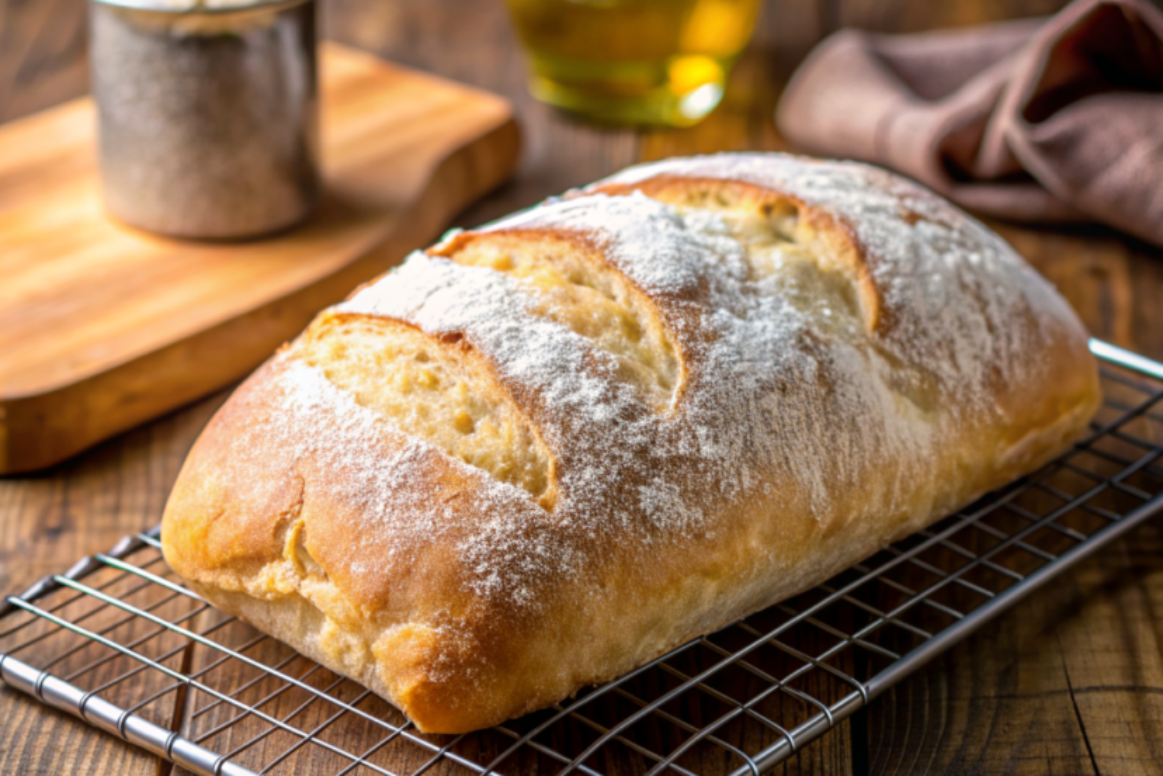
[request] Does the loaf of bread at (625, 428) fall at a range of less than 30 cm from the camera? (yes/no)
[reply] no
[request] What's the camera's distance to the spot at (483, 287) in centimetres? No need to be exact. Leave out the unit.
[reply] 47
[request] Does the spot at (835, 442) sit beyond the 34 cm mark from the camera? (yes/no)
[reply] yes
